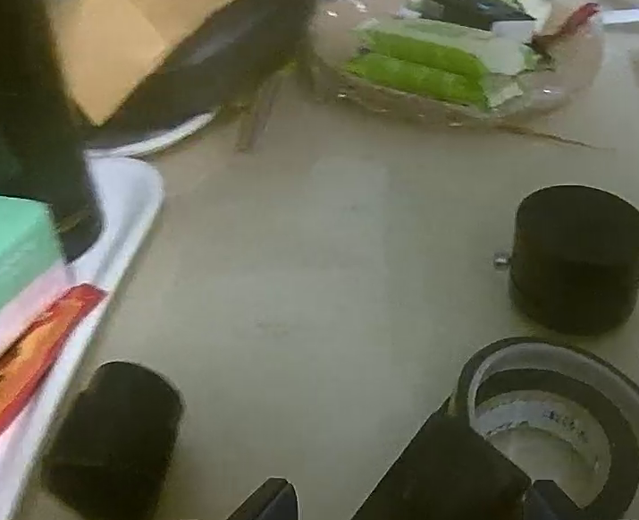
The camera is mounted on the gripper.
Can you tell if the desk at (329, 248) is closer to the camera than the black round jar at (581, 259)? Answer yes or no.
No.
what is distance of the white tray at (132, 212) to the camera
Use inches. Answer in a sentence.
From where the picture was taken, the white tray at (132, 212) is about 13.7 in away.
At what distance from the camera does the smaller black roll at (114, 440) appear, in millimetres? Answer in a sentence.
The distance between the lens and the smaller black roll at (114, 440) is 203 mm.
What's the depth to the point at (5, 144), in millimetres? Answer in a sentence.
In camera coordinates, the point at (5, 144) has a depth of 294 mm.
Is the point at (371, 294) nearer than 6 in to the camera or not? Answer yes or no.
No.
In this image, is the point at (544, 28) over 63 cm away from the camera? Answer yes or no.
No.
